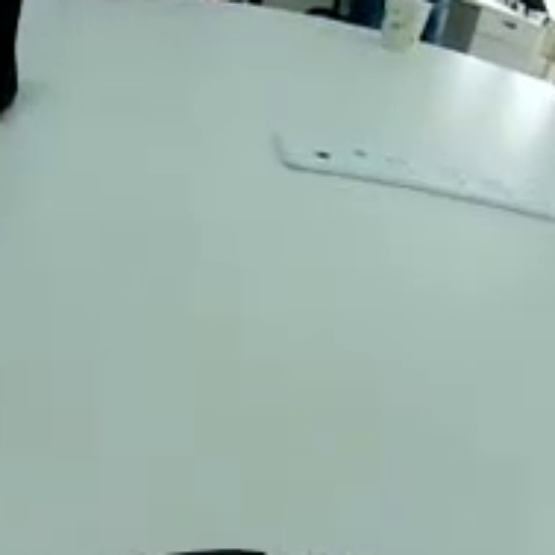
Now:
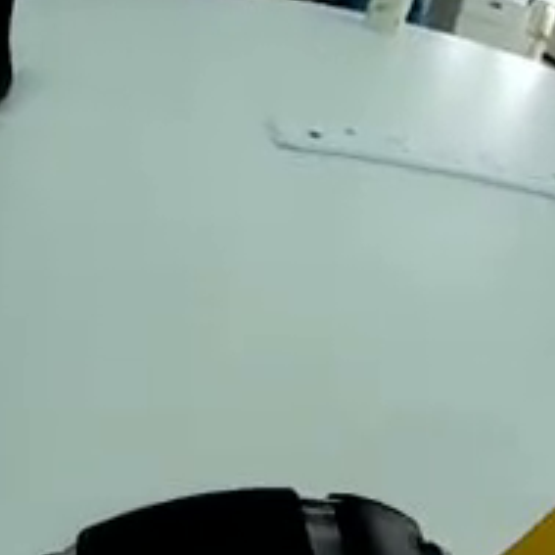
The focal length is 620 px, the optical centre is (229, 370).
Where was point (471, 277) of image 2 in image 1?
[479, 304]
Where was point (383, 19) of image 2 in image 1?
[397, 37]
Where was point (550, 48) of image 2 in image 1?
out of view
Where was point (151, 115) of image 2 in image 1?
[157, 130]
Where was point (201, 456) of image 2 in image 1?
[190, 488]
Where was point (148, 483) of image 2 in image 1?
[134, 515]
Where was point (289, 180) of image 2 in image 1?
[295, 200]
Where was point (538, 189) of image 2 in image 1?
[550, 214]
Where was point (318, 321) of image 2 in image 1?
[319, 348]
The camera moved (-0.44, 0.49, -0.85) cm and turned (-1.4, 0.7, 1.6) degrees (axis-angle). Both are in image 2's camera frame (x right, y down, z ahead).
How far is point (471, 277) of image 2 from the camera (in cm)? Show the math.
In image 1: (479, 304)
Lens distortion: too large to triangulate
Depth: about 32.1 cm
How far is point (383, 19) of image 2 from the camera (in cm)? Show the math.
In image 1: (397, 37)
Lens distortion: too large to triangulate
Depth: about 76.0 cm
